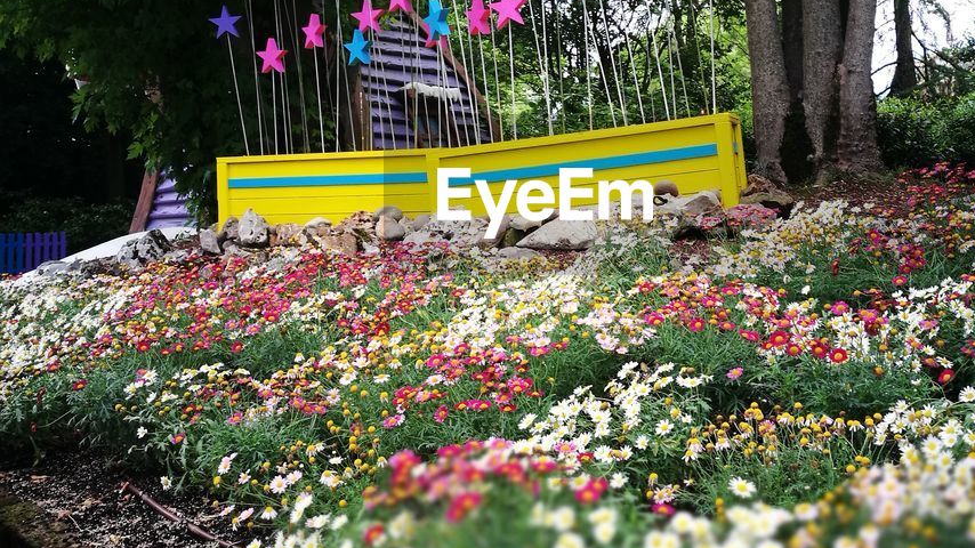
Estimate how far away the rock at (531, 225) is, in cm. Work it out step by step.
Opposite edges: (510, 224), (556, 219)
Physical size ≈ 34.2 cm
Apparent size = √((556 - 510)² + (224 - 219)²) = 46 px
Focal length ≈ 940 px
Depth = focal length × physical size / apparent size = 940 × 34.2 / 46 = 698.9 cm
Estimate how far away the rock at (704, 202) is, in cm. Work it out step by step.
Opposite edges: (682, 209), (719, 197)
Physical size ≈ 26.6 cm
Apparent size = √((719 - 682)² + (209 - 197)²) = 39 px
Depth = focal length × physical size / apparent size = 940 × 26.6 / 39 = 641.1 cm
